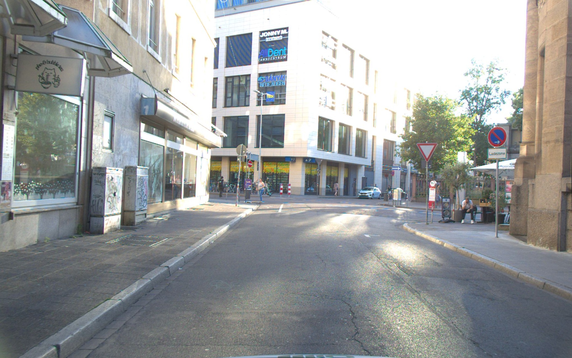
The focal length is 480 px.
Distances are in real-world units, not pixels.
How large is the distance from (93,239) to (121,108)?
4.06 metres

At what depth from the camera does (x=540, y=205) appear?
1247cm

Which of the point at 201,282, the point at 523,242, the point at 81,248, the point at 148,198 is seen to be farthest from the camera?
the point at 148,198

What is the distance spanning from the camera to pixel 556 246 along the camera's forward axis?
38.1 ft

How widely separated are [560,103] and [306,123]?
3800 cm

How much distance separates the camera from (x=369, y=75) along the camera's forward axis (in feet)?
206

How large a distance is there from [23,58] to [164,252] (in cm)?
402

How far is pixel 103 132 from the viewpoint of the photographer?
38.6 feet

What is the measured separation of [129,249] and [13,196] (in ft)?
7.03

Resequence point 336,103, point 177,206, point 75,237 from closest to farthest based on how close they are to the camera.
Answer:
1. point 75,237
2. point 177,206
3. point 336,103

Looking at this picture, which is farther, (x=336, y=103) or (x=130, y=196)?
(x=336, y=103)

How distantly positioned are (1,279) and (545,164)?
1201 centimetres

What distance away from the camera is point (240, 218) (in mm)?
18851

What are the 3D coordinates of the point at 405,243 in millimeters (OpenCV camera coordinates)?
(3041, 1695, 12756)

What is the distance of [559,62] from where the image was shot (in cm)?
1186

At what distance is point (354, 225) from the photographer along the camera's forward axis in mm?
17274

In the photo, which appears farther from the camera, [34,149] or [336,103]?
[336,103]

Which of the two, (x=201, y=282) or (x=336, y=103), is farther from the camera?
(x=336, y=103)

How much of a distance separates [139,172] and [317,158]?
1487 inches

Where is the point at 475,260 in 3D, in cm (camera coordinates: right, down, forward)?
(399, 173, 1039)

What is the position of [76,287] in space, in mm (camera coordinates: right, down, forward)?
(-2677, 1324, 6007)

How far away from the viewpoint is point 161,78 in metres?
16.8

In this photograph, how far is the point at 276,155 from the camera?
168ft
